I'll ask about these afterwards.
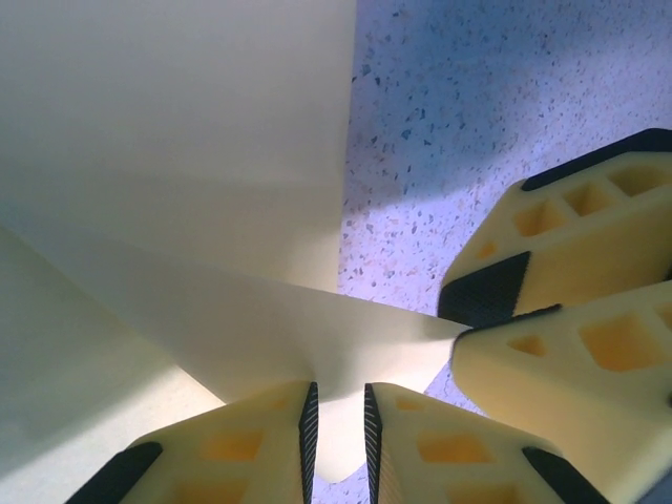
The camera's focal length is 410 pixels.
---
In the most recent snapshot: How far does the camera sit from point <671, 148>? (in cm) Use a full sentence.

Measured from the camera, point <671, 148> is 9.5 cm away.

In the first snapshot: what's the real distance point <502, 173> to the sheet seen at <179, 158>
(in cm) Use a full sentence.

The straight-line distance between point <502, 173> and the sheet seen at <179, 158> is 14.3 cm.

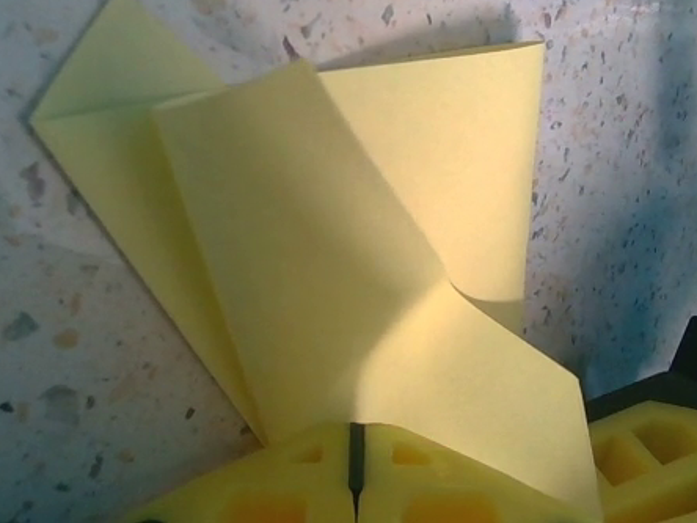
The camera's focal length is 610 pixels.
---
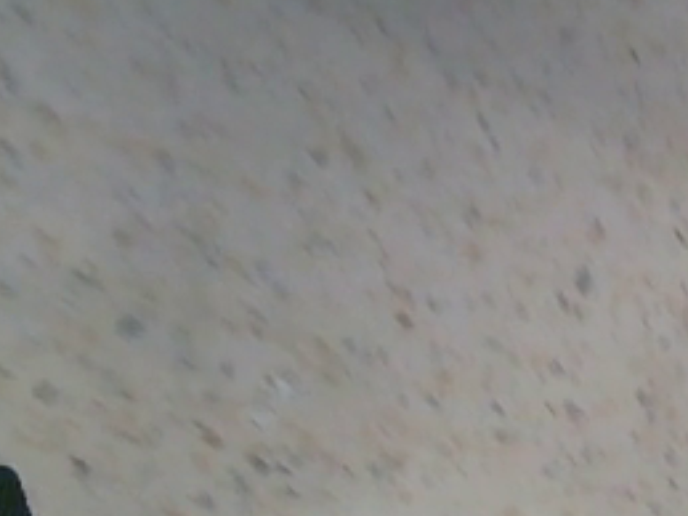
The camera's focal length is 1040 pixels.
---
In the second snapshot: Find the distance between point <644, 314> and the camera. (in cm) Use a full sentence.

Point <644, 314> has a depth from the camera of 18.0 cm.

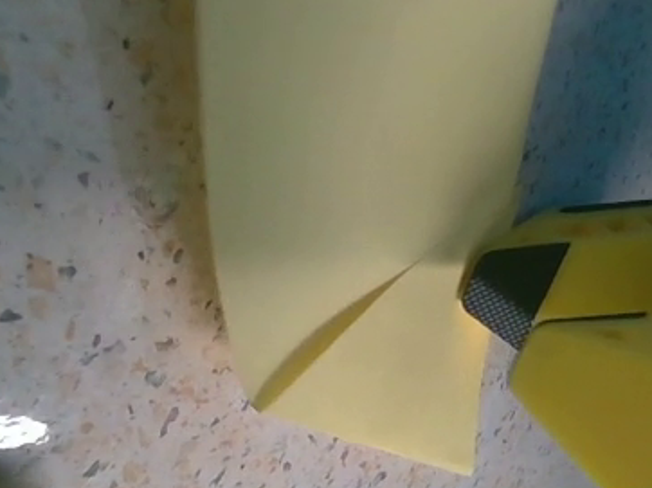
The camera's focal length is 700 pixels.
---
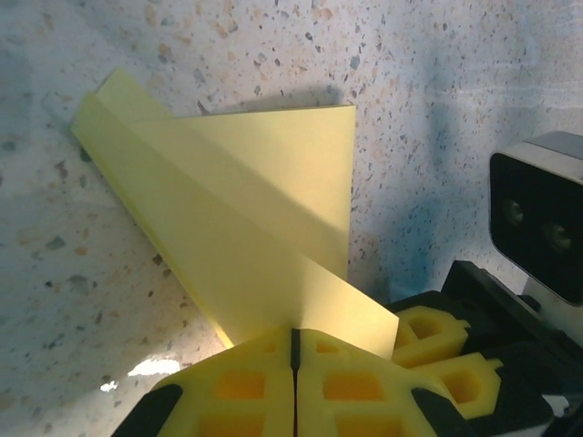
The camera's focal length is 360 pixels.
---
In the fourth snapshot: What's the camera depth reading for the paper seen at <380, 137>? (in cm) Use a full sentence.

The camera's distance to the paper seen at <380, 137> comes out to 12.5 cm.

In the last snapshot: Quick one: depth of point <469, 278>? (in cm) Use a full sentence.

The depth of point <469, 278> is 15.0 cm.

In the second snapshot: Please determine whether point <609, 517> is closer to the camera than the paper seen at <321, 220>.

Nope.

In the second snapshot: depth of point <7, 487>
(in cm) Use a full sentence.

The camera sees point <7, 487> at a depth of 6.4 cm.

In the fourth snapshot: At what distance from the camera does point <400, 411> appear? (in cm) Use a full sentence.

The estimated depth of point <400, 411> from the camera is 16.0 cm.

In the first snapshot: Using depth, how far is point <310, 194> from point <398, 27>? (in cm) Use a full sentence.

The vector from point <310, 194> to point <398, 27> has a length of 5.6 cm.

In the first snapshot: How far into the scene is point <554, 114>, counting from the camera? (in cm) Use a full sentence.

Measured from the camera, point <554, 114> is 20.0 cm away.

